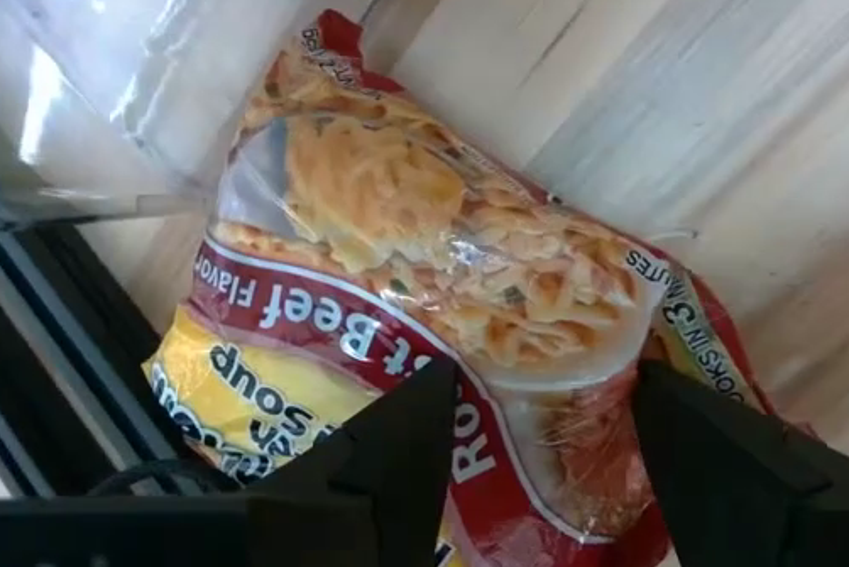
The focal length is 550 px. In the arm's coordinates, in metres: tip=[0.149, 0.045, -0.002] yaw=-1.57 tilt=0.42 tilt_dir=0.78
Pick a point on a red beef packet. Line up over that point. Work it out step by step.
Red beef packet: pixel (454, 303)
Where the gripper would land: (544, 386)
Offset right in the image ≈ -0.012 m
Offset up in the image ≈ 0.018 m
Image right, in the arm's axes = (cos(yaw), sin(yaw)) = (cos(-1.57), sin(-1.57)) = (0.001, -1.000)
Image up, in the arm's axes = (-sin(yaw), cos(yaw)) = (1.000, 0.001)
Move = offset right × image right + offset up × image up = -0.012 × (0.001, -1.000) + 0.018 × (1.000, 0.001) = (0.018, 0.012) m
Target = tip + move = (0.149, 0.045) + (0.018, 0.012) = (0.167, 0.057) m
Distance to move = √(0.018² + 0.012²) = 0.022 m
Already lined up (within 0.02 m)? 0.022 ≥ 0.02, so no
